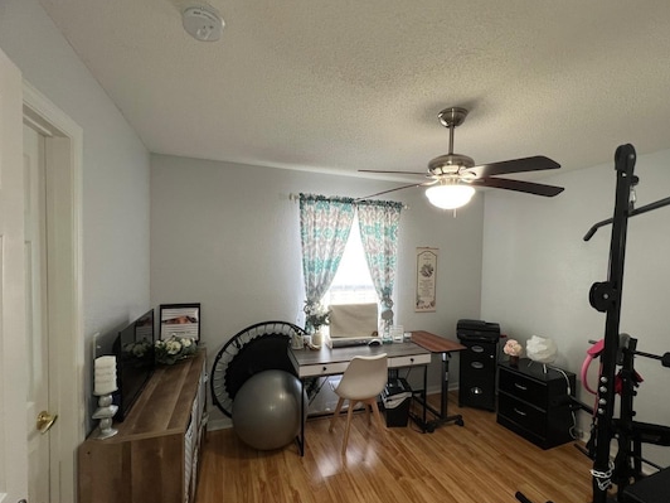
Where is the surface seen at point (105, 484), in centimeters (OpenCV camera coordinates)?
(-105, 107, 140)

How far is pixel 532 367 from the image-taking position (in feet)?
9.08

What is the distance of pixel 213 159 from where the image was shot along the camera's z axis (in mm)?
2961

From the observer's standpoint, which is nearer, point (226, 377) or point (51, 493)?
point (51, 493)

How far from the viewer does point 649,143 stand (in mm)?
2057

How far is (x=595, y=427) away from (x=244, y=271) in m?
2.82

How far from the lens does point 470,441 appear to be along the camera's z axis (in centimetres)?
261

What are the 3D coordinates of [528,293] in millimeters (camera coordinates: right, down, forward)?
(2169, 471, 3189)

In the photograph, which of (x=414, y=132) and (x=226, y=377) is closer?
(x=414, y=132)

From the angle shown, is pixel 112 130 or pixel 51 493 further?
pixel 112 130

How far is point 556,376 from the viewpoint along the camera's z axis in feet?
8.36

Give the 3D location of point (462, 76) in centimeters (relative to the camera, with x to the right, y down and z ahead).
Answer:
(62, -83, 146)

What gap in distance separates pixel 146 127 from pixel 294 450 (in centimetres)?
278

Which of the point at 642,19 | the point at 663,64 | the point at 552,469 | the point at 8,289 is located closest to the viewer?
the point at 8,289

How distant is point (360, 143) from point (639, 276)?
2467mm

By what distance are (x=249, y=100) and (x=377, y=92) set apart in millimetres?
719

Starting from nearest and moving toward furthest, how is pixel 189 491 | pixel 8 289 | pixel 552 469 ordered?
pixel 8 289 < pixel 189 491 < pixel 552 469

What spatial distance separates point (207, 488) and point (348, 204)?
2.71 m

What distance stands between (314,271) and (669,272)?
2.91m

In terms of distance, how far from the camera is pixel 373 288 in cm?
344

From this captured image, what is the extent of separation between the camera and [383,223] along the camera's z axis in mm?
3414

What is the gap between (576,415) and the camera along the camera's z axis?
2.61 meters

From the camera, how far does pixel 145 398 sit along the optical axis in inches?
71.6
